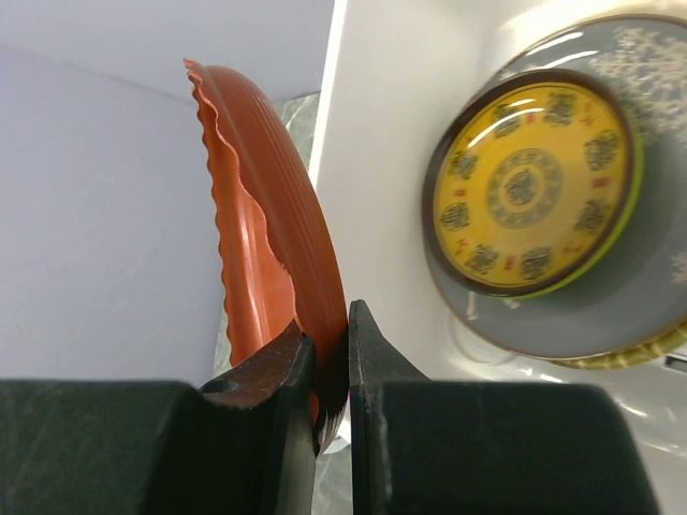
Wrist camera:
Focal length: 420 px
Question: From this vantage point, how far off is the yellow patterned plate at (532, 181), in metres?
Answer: roughly 0.278 metres

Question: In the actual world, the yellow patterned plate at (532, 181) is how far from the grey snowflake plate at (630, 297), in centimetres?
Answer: roughly 9.5 centimetres

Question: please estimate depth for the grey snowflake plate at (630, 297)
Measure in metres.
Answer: roughly 0.221 metres

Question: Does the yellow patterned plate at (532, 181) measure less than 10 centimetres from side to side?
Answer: no

